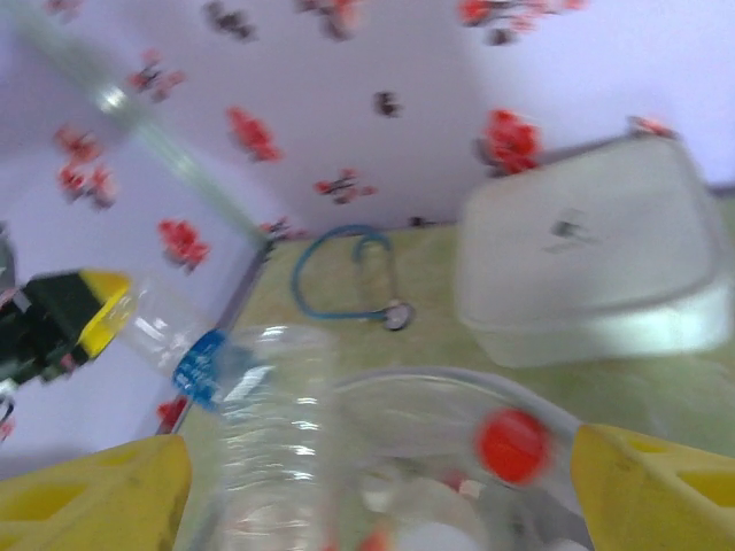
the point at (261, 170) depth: 82.7 centimetres
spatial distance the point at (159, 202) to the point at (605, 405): 80.5 centimetres
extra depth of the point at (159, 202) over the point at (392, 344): 20.5 centimetres
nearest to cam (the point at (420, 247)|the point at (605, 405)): the point at (605, 405)
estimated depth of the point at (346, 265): 80.6 centimetres
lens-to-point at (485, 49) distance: 50.0 centimetres
